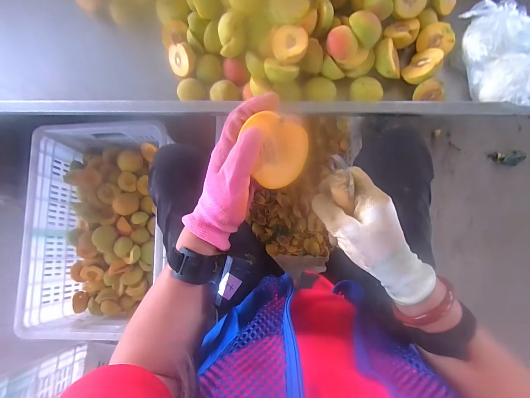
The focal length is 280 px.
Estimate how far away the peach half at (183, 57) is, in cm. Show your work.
Edges: (182, 42), (182, 77)
Physical size ≈ 7.0 cm
Apparent size = 77 - 42 = 35 px
Distance = focal length × physical size / apparent size = 280 × 7.0 / 35 = 56.0 cm
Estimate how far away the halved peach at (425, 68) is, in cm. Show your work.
Edges: (438, 47), (408, 83)
Physical size ≈ 8.3 cm
Apparent size = √((438 - 408)² + (83 - 47)²) = 47 px
Distance = focal length × physical size / apparent size = 280 × 8.3 / 47 = 49.4 cm
